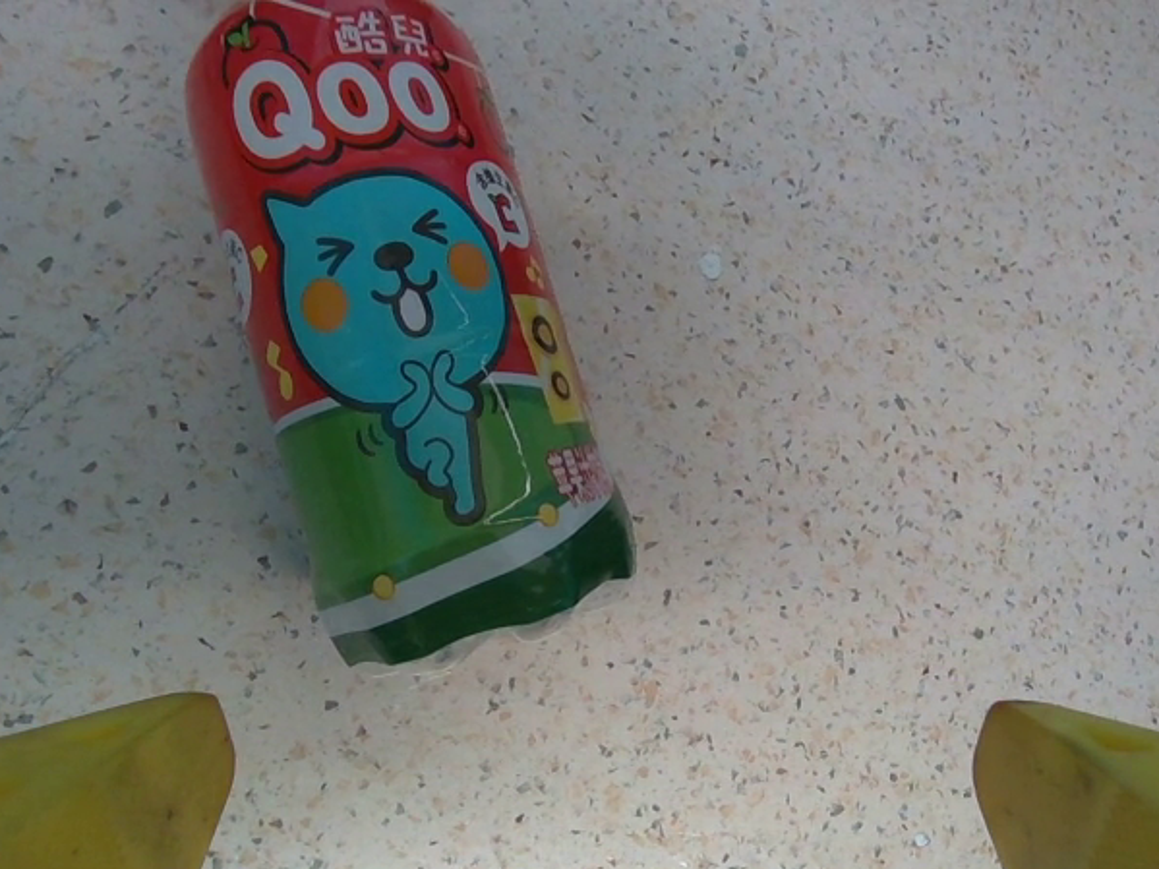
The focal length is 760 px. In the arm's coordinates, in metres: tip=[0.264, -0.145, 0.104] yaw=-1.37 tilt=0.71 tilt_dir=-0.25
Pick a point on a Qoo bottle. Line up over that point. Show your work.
Qoo bottle: at (407, 368)
Spot straight below the gripper: (466, 663)
Error right in the picture ~ -0.023 m
Error up in the picture ~ 0.054 m
Picture right, in the arm's axes = (cos(yaw), sin(yaw)) = (cos(-1.37), sin(-1.37)) = (0.199, -0.980)
Picture up, in the arm's axes = (-sin(yaw), cos(yaw)) = (0.980, 0.199)
Move = error right * picture right + error up * picture up = -0.023 * (0.199, -0.980) + 0.054 * (0.980, 0.199) = (0.048, 0.033) m
New position = tip + move = (0.264, -0.145) + (0.048, 0.033) = (0.312, -0.112) m
Distance to move = sqrt(0.048**2 + 0.033**2) = 0.058 m
Lined up before the move (within 0.02 m)? 0.058 >= 0.02, so no
